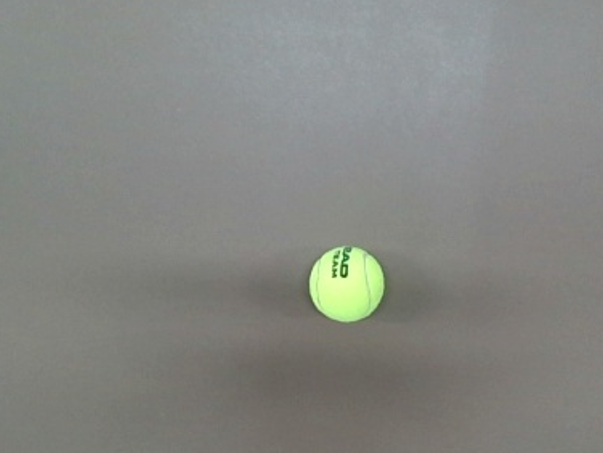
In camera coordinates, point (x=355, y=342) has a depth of 23.1 in.
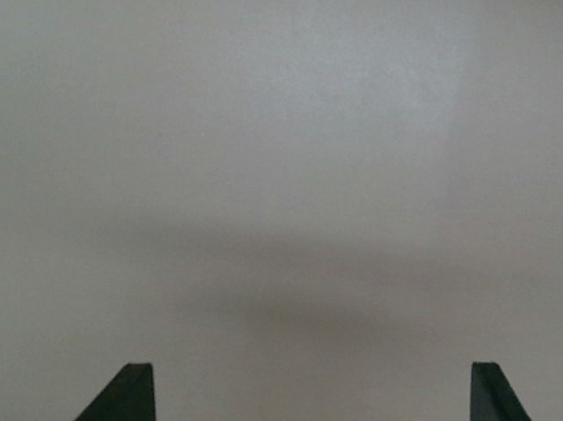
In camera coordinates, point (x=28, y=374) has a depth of 26.2 in.
